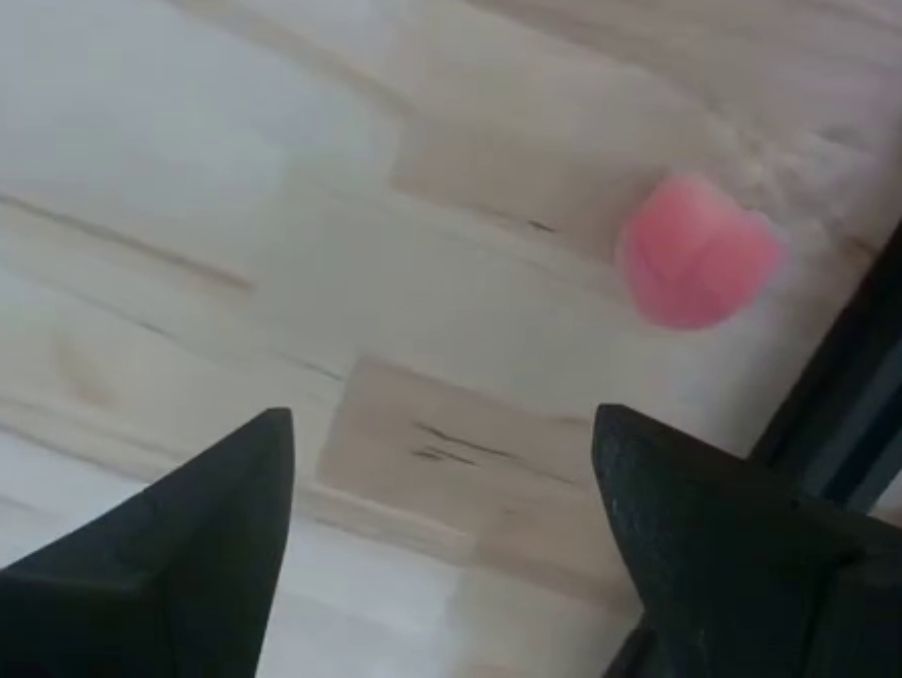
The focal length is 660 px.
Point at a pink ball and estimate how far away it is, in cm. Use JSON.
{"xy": [700, 249], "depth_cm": 14.7}
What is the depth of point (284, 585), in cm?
20.8
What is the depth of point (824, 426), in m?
0.162
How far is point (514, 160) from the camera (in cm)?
15.5
